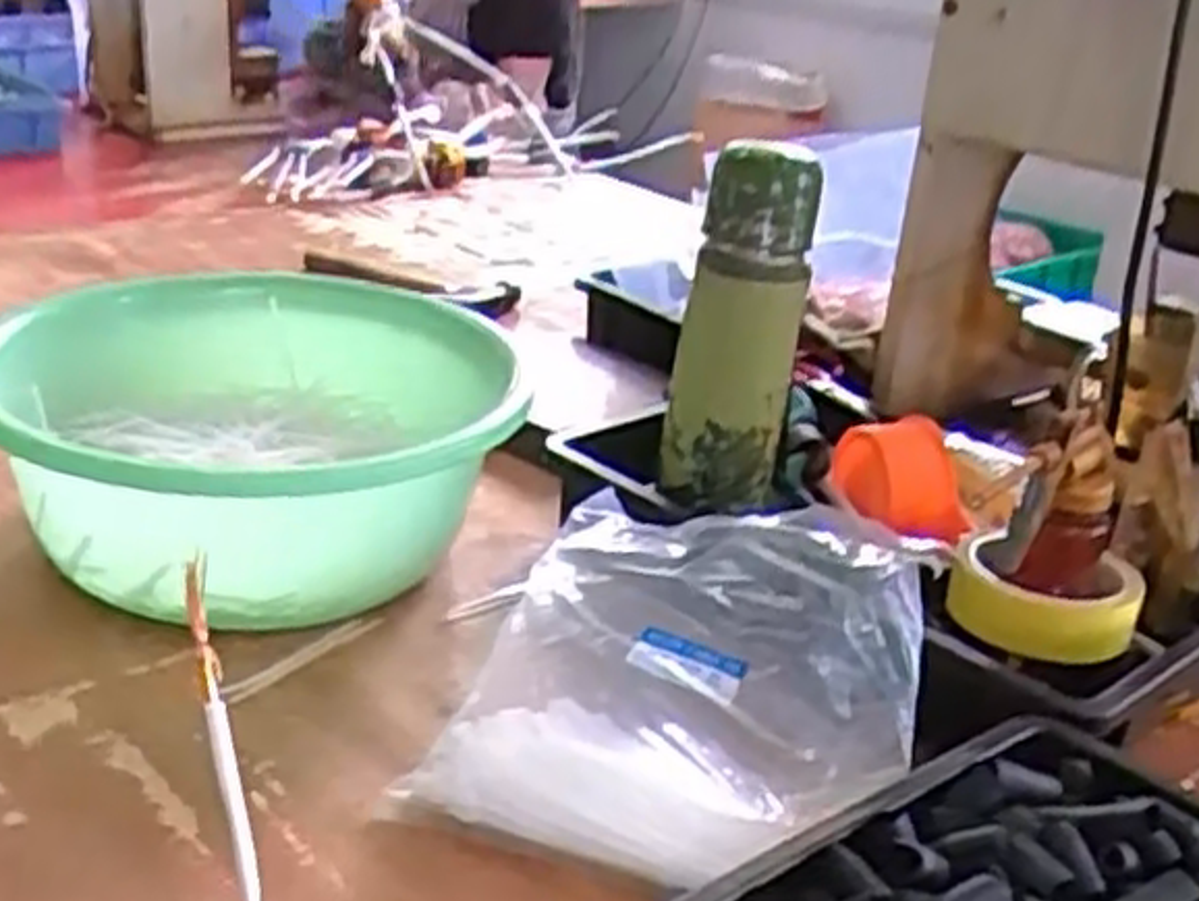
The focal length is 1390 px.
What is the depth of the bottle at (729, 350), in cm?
79.4
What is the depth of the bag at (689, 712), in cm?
66.1
